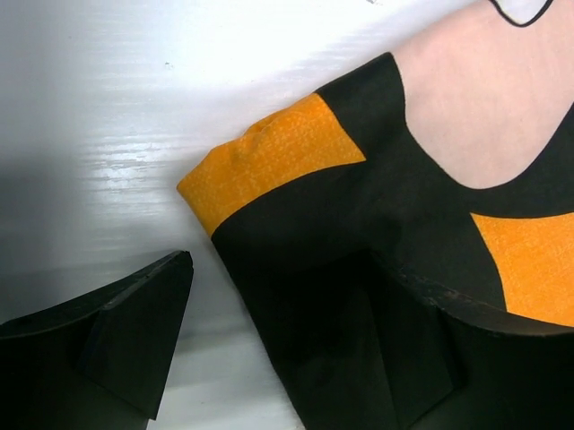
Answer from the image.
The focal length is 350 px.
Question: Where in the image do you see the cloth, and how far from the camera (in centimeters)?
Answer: (287,152), 14.3 cm

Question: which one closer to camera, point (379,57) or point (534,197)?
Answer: Point (379,57) is closer.

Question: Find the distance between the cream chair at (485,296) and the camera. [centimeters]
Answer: I can't tell, because I don't see any cream chair.

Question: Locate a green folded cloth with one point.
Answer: This image doesn't seem to have a green folded cloth in it.

